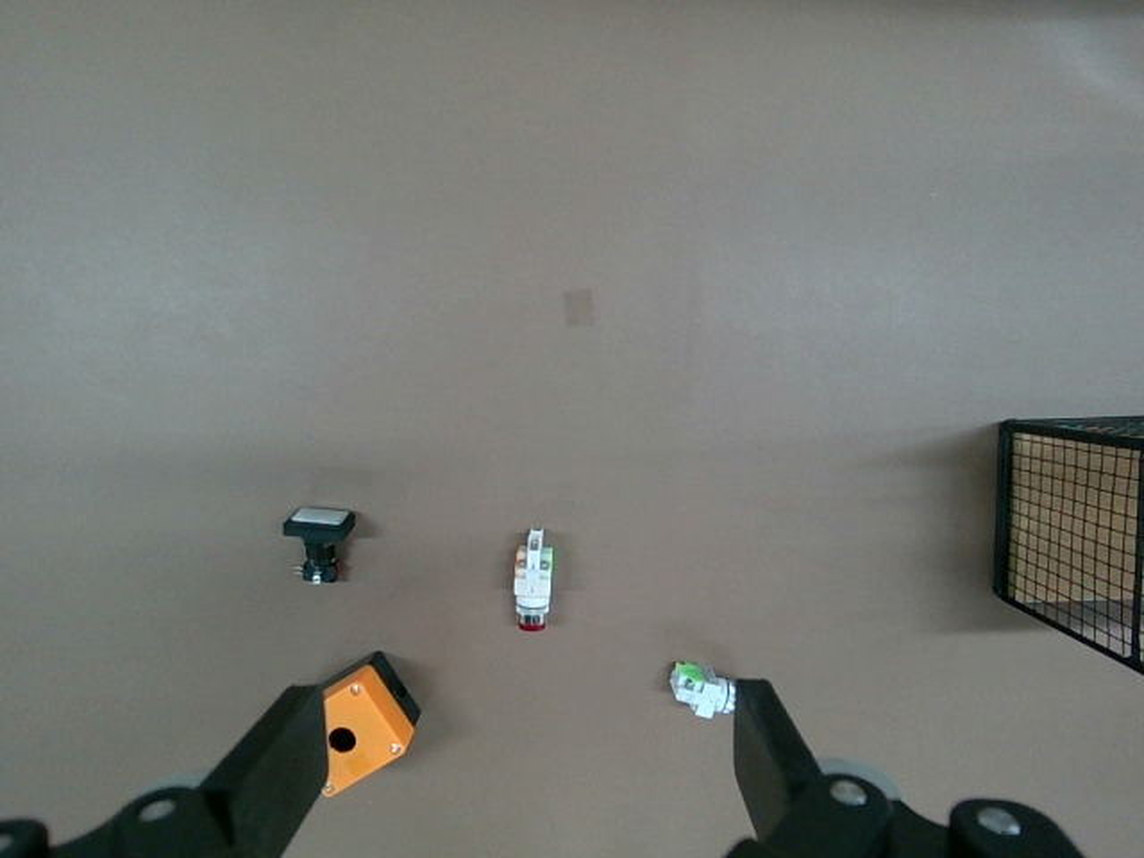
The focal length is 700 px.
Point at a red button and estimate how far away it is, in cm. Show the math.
Position in the image: (533, 581)
Endpoints: (533, 528), (533, 630)
Apparent size = 630 − 528 = 102 px
True size ≈ 8.5 cm
Depth = focal length × true size ÷ apparent size = 700 × 8.5 ÷ 102 = 58.3 cm
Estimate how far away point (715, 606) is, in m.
0.606
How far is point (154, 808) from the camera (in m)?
0.103
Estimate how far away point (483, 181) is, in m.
0.565
